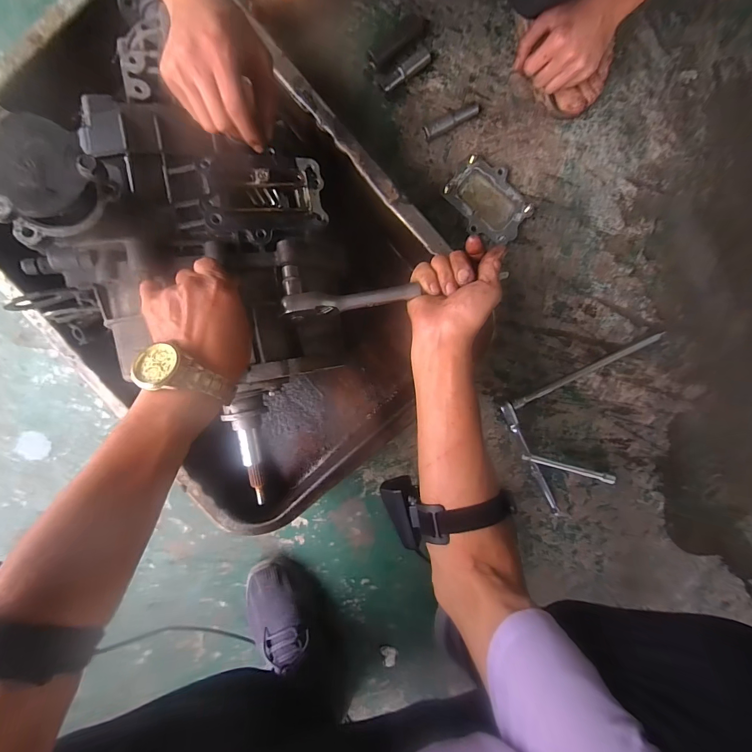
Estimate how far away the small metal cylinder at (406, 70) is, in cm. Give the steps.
Opposite edges: (381, 87), (431, 53)
Real size ~ 8.5 cm
Apparent size = sqrt((431 - 381)**2 + (87 - 53)**2) = 60 px
Focal length ~ 360 px
Distance = focal length * real size / apparent size = 360 * 8.5 / 60 = 51.0 cm
